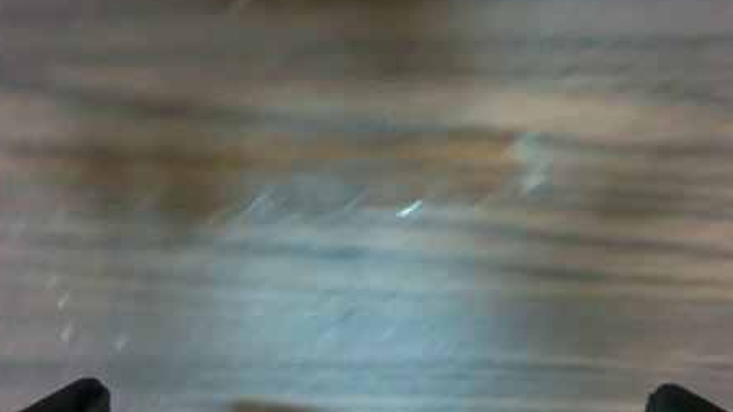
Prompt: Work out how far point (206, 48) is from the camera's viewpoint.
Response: 10.2 centimetres

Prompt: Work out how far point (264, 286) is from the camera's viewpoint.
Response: 12.6 centimetres

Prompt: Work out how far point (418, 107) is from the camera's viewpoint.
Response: 10.6 centimetres

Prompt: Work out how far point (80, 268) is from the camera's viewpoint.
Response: 12.4 centimetres

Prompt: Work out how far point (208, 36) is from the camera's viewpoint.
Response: 10.1 centimetres

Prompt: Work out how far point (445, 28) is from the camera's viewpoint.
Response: 10.0 centimetres

